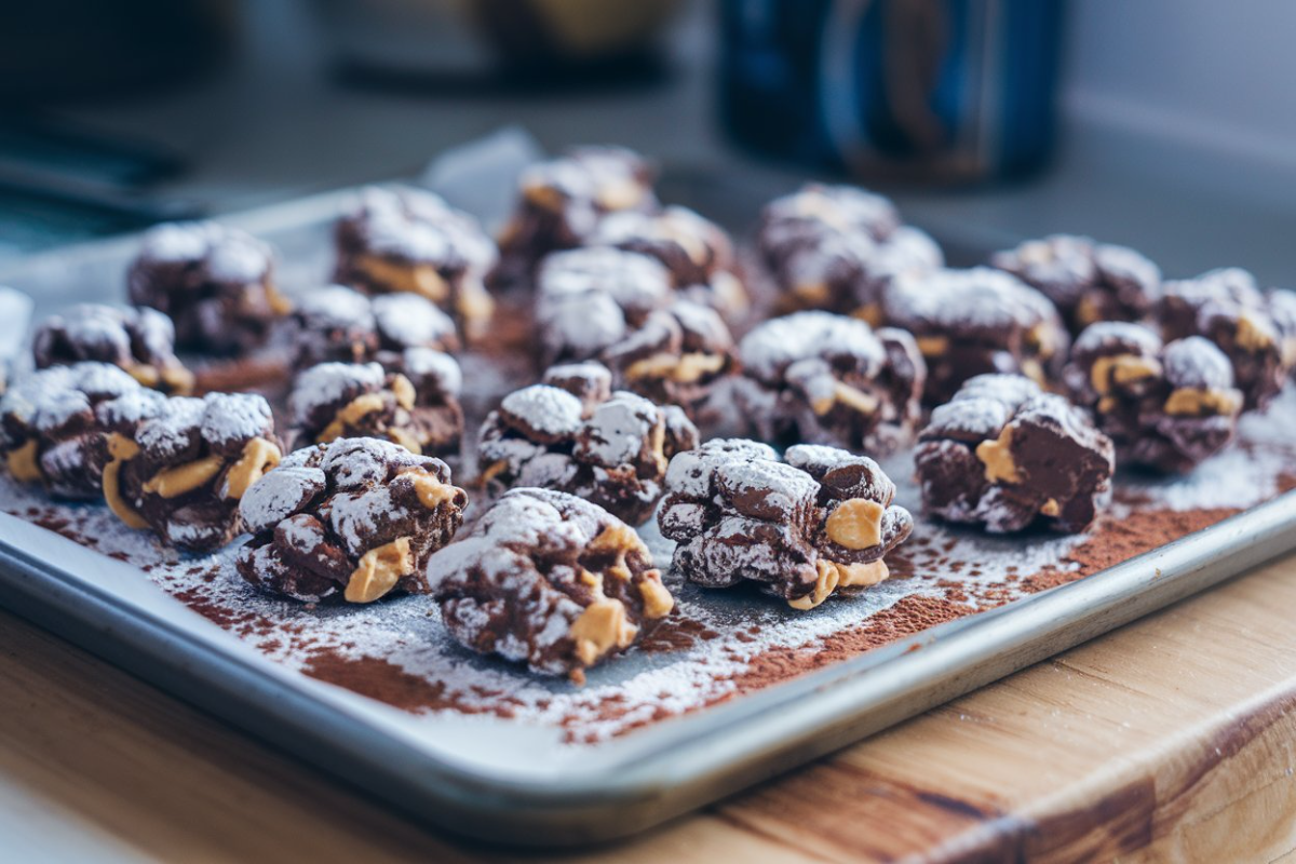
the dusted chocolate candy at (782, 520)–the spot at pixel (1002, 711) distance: 5.4 cm
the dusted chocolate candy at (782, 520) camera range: 43.2 cm
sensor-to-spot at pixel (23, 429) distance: 47.8 cm
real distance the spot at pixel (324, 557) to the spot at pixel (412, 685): 3.6 cm
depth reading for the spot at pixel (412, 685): 40.7 cm
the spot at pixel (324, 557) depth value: 43.1 cm
